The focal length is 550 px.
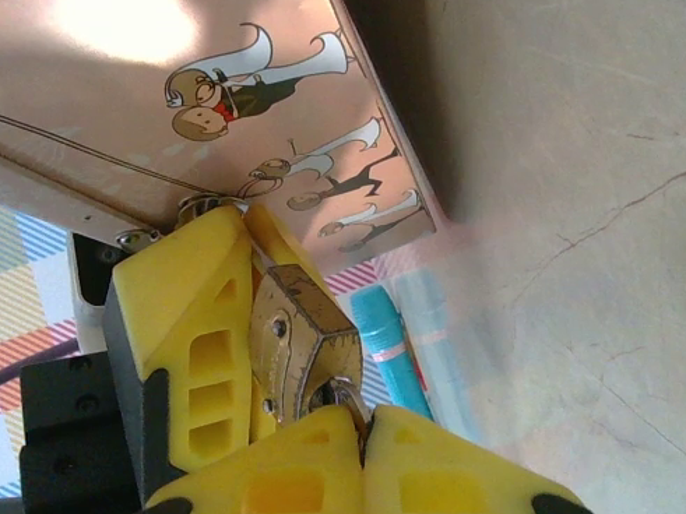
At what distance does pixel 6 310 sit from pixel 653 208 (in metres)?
0.80

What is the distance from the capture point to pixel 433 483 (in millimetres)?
73

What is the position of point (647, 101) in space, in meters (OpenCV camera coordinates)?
(0.051, -0.026, 0.090)

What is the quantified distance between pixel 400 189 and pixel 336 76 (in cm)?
6.1

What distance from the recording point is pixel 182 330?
0.12 meters

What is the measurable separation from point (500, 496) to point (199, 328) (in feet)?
0.26

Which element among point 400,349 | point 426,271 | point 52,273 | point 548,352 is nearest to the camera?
point 548,352

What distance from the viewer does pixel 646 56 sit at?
0.282 ft

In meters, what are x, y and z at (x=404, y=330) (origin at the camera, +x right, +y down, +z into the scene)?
(0.061, 0.072, 0.546)

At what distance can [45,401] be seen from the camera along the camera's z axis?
0.16 m

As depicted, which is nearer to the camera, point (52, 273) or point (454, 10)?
point (454, 10)

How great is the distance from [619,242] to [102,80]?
11.0 centimetres

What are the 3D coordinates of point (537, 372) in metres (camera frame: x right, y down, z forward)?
(0.069, 0.041, 0.196)

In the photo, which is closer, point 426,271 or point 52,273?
point 426,271

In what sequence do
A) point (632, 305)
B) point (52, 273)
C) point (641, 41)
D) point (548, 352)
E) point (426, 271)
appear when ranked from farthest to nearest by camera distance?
point (52, 273) → point (426, 271) → point (548, 352) → point (632, 305) → point (641, 41)

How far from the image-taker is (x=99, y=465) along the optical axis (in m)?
0.15

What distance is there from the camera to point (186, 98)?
0.12 m

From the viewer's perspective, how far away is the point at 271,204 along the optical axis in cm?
16.3

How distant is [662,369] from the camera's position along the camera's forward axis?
0.12m

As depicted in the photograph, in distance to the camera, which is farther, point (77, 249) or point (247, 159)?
point (77, 249)

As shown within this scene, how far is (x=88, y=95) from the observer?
0.359ft

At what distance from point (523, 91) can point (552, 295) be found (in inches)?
2.39

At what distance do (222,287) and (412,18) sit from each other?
129mm
